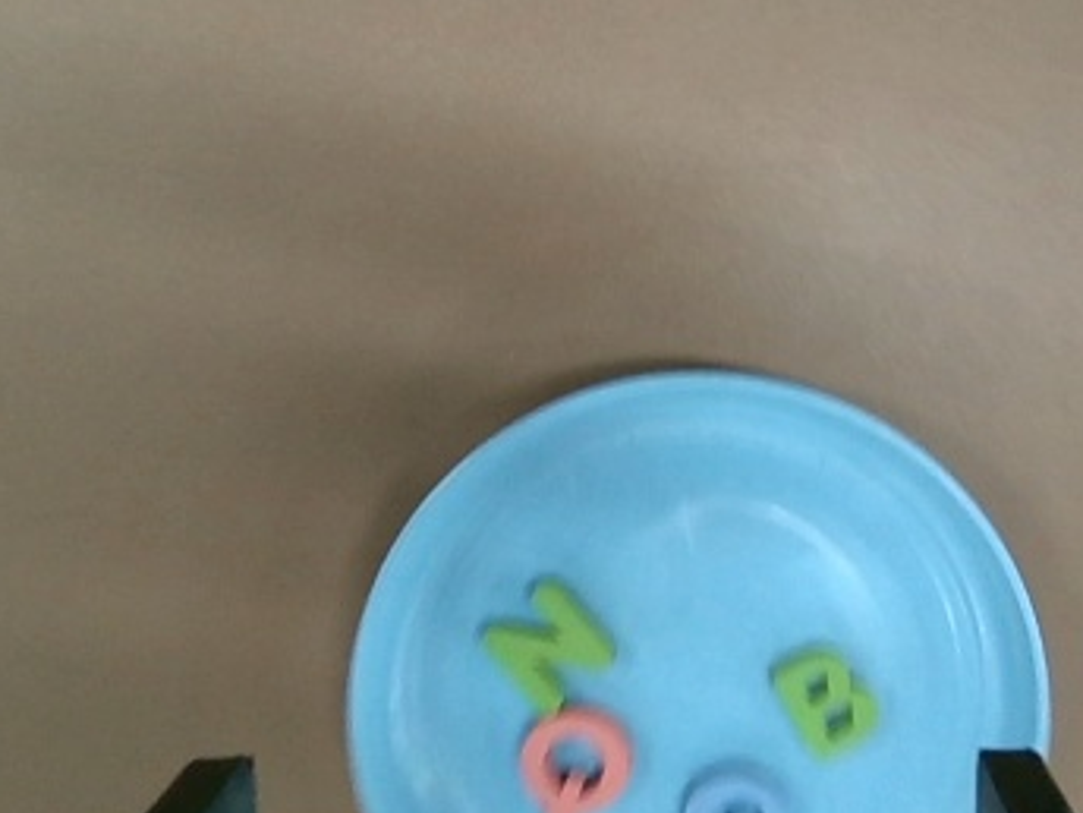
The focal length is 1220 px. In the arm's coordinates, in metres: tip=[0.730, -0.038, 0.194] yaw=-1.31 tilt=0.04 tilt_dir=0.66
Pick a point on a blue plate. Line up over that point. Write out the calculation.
Blue plate: at (700, 641)
Going straight down, the gripper lands at: (663, 480)
Error right in the image ~ 0.011 m
Error up in the image ~ -0.049 m
Image right, in the arm's axes = (cos(yaw), sin(yaw)) = (cos(-1.31), sin(-1.31)) = (0.258, -0.966)
Image up, in the arm's axes = (-sin(yaw), cos(yaw)) = (0.966, 0.258)
Move = error right * image right + error up * image up = 0.011 * (0.258, -0.966) + (-0.049) * (0.966, 0.258) = (-0.044, -0.023) m
Goal = tip + move = (0.730, -0.038) + (-0.044, -0.023) = (0.686, -0.061) m
Length of the move = sqrt((-0.044)**2 + (-0.023)**2) = 0.050 m
Lined up before the move (within 0.02 m)? 0.050 >= 0.02, so no
